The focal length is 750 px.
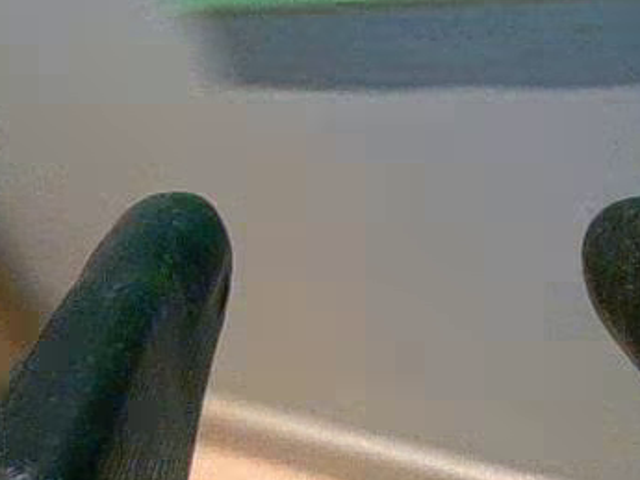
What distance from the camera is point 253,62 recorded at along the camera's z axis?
0.503 m

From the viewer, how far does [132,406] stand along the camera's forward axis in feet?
0.217

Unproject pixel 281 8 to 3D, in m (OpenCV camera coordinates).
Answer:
(-0.023, -0.142, 0.449)

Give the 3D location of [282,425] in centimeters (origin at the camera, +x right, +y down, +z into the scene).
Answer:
(-4.0, 20.6, 85.7)

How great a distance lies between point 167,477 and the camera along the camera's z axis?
0.244ft

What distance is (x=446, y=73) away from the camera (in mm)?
443

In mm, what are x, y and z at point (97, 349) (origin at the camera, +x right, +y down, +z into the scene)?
(-19, 9, 68)

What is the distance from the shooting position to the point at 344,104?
19.48 inches

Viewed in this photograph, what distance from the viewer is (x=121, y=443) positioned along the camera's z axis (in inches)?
2.50

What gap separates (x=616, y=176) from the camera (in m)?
0.442

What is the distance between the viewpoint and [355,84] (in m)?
0.478

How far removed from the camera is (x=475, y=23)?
411 mm
